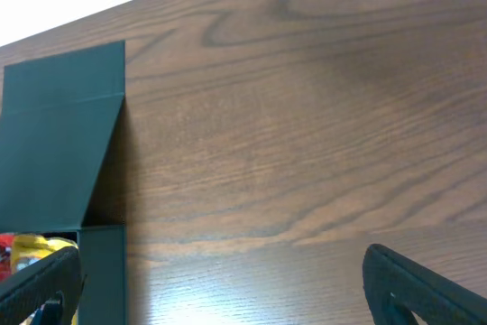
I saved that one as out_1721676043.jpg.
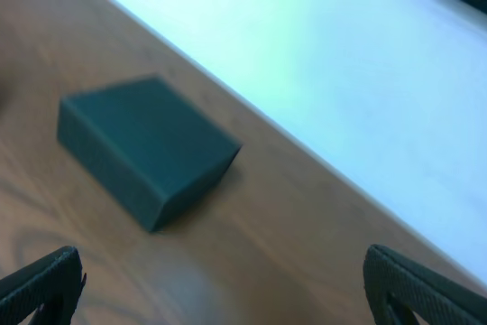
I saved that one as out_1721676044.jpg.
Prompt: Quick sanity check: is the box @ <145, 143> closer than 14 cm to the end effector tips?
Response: No.

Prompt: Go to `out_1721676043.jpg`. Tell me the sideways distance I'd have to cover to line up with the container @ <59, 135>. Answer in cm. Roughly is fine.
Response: Left: 20 cm.

